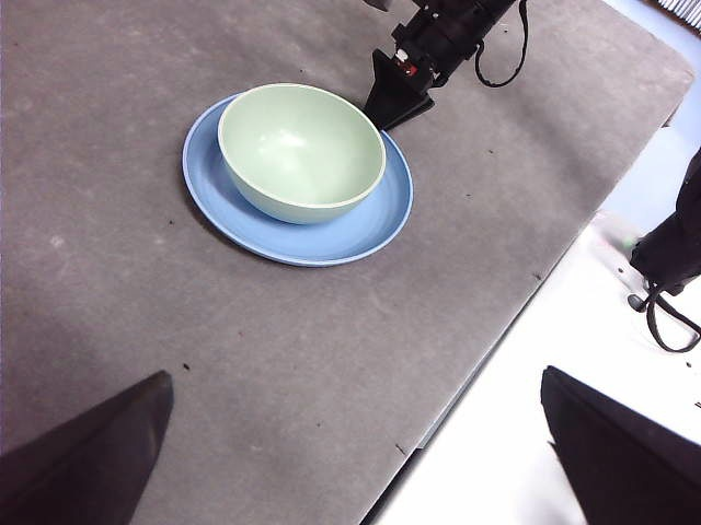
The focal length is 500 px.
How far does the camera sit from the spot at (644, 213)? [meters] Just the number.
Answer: 0.573
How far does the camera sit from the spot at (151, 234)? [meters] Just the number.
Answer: 0.386
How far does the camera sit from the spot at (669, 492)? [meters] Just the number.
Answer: 0.077
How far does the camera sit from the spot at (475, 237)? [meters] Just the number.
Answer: 0.478
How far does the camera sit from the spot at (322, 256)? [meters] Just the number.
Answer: 0.408
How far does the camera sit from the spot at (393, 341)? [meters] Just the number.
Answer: 0.395
